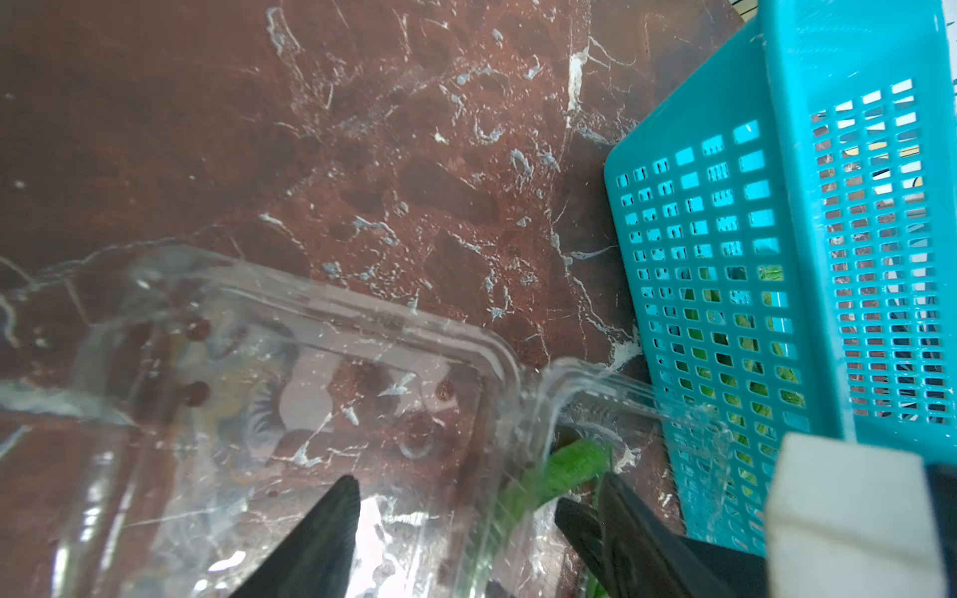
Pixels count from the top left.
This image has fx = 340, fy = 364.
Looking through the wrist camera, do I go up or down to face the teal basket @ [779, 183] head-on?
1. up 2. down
1
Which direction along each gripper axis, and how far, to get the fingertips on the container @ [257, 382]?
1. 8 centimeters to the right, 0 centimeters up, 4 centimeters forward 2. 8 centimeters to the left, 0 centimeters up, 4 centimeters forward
2
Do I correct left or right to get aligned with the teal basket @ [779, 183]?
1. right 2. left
1
